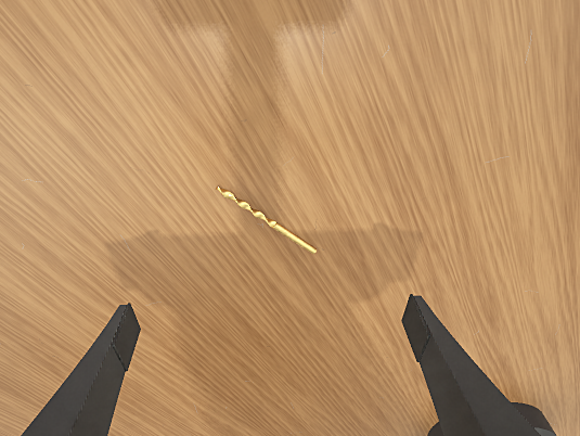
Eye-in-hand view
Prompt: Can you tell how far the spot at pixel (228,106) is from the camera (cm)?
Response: 12.7 centimetres.

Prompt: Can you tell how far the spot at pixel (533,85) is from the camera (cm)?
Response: 13.2 centimetres.

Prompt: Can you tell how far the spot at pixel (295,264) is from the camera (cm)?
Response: 17.6 centimetres.

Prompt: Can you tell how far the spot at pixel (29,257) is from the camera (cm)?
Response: 16.2 centimetres.

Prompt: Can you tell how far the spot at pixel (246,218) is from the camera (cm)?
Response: 15.8 centimetres.

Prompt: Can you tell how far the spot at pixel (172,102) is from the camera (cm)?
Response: 12.5 centimetres.

